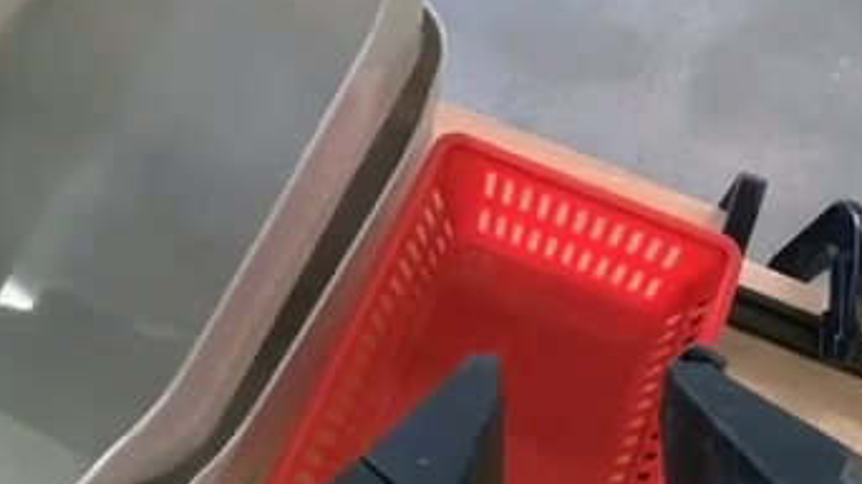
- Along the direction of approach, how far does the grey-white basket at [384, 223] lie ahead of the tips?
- 0.168 m.
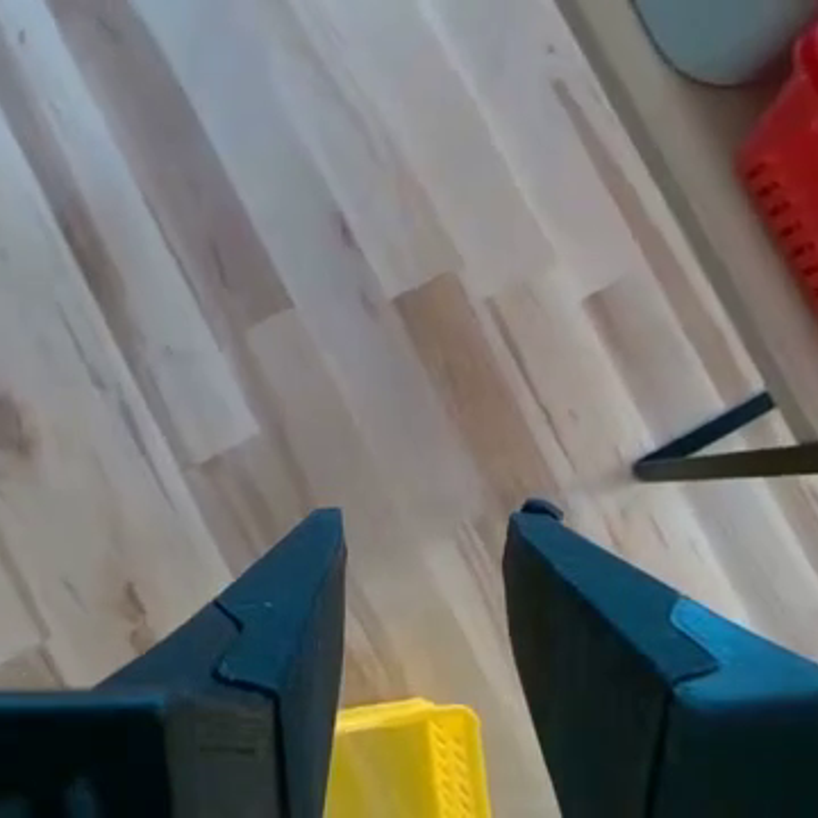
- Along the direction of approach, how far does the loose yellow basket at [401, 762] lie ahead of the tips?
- 0.160 m.
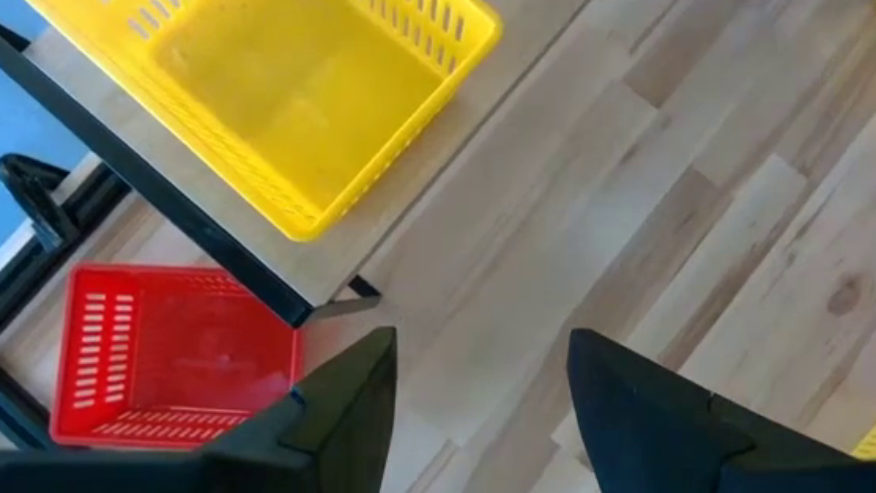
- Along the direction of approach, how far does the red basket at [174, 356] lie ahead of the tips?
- 0.234 m.
